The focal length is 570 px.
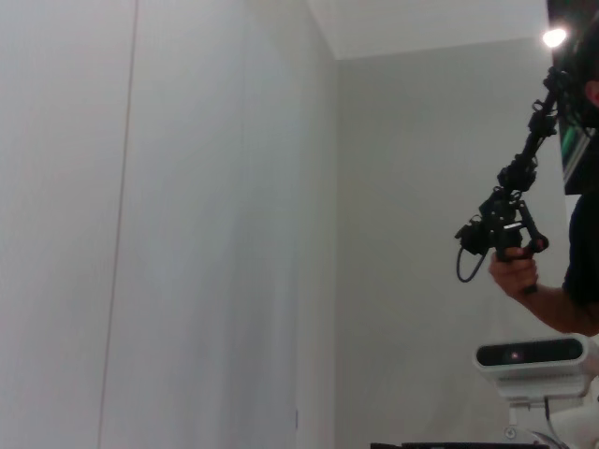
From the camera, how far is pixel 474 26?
6.156 feet

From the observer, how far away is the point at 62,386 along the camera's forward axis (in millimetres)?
603

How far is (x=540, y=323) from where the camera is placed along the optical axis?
5.312 ft

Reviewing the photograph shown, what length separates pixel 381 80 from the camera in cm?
194.0

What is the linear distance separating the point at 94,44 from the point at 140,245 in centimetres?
25.4

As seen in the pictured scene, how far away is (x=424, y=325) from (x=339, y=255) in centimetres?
34.3

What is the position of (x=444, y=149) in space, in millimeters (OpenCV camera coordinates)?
(479, -249, 1816)

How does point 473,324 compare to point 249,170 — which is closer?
point 249,170

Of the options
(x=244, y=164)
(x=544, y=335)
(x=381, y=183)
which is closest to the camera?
(x=244, y=164)

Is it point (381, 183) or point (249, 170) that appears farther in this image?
point (381, 183)

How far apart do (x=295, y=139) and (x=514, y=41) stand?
87.0cm

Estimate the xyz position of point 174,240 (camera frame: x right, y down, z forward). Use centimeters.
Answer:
(-17.4, 2.0, 83.9)

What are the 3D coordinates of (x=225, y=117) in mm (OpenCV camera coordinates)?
(-123, -199, 1028)

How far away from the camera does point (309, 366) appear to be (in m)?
1.484

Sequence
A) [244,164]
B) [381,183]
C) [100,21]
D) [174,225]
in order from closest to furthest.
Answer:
[100,21]
[174,225]
[244,164]
[381,183]

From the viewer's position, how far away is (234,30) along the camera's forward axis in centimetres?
108.7

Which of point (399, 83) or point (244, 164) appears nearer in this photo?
point (244, 164)

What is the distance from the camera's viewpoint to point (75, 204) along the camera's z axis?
633 mm

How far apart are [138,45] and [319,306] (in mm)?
1005

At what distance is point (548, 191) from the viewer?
5.444 ft

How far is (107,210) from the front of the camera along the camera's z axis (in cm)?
68.7

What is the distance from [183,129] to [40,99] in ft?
0.995

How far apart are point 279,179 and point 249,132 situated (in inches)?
7.74
